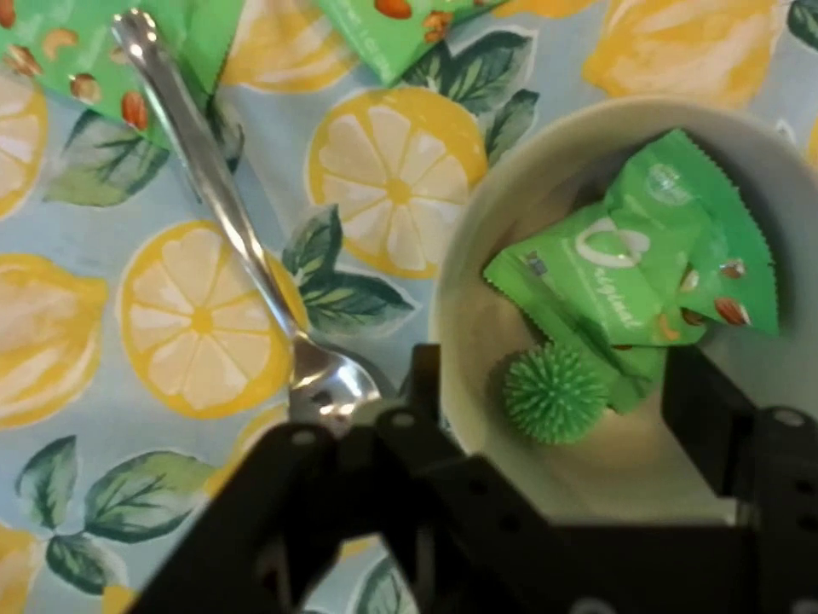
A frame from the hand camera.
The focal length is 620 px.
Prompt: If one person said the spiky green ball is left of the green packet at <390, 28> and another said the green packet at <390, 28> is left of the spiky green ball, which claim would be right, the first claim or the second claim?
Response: the second claim

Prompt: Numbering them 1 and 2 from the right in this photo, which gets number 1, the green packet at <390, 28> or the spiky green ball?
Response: the spiky green ball

